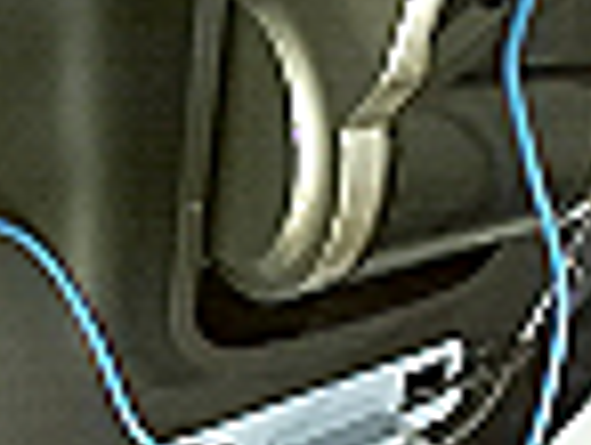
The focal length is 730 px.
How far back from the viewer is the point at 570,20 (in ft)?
0.73

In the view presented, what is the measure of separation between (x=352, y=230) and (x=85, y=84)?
10.9 centimetres

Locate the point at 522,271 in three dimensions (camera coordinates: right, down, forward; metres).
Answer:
(0.148, 0.032, 0.478)

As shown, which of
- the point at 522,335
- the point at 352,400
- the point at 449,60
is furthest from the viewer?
the point at 522,335

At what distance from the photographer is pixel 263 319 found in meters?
0.34

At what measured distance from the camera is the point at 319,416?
0.40 metres

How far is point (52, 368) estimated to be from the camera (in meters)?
0.29

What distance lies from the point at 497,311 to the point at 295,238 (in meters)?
0.27

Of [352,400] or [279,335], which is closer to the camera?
[279,335]

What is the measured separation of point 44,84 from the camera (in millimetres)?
253

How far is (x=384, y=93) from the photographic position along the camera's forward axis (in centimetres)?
21.3

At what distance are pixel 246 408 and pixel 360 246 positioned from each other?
15.1 centimetres

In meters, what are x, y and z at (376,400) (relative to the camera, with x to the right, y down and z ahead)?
(0.046, 0.102, 0.419)

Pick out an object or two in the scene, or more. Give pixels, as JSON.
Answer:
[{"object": "blue cable", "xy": [36, 254]}]

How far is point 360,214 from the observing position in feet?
0.79

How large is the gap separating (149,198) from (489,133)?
5.01 inches

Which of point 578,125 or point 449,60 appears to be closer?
point 449,60

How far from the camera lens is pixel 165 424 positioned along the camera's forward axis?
336 millimetres
